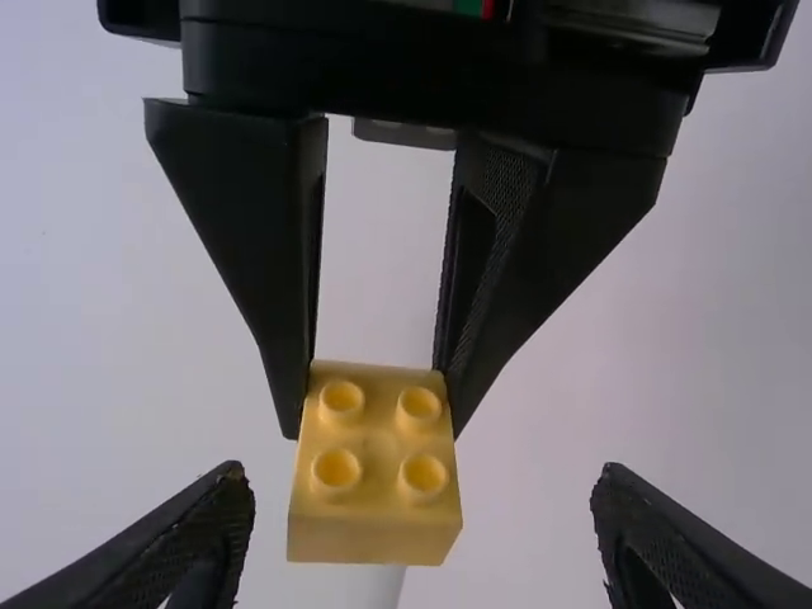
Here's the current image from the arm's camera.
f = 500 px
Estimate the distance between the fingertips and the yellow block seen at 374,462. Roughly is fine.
10 mm

